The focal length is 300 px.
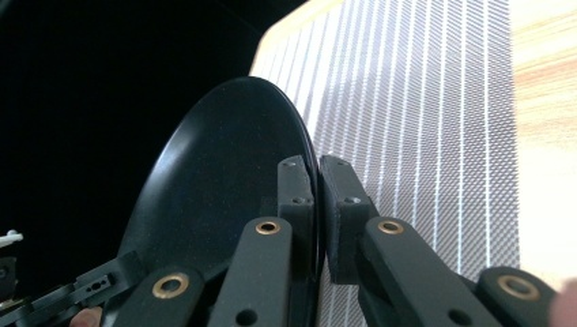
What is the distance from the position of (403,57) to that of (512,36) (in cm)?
7.1

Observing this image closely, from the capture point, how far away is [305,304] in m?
0.08

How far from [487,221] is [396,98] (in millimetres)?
107

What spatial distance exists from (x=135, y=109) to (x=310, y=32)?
86.2 centimetres

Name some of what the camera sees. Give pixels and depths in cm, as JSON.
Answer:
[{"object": "mat", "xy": [436, 136], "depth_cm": 18.5}]

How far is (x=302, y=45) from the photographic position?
1.168ft

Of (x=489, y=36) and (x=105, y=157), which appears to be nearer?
(x=489, y=36)

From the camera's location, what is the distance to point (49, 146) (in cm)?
85.8

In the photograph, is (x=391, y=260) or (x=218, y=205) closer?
(x=391, y=260)

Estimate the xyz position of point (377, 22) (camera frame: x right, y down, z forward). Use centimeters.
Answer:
(8.2, -12.8, 26.9)

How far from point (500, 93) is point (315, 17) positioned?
0.25 meters

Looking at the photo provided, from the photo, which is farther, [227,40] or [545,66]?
[227,40]

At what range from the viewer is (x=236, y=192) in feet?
0.61

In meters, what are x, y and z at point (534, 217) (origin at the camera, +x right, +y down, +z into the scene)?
(0.113, 0.025, 0.135)

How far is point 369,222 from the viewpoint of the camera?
0.237 ft

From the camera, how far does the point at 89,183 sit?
36.59 inches

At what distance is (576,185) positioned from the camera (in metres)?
0.13

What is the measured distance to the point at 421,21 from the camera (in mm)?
231
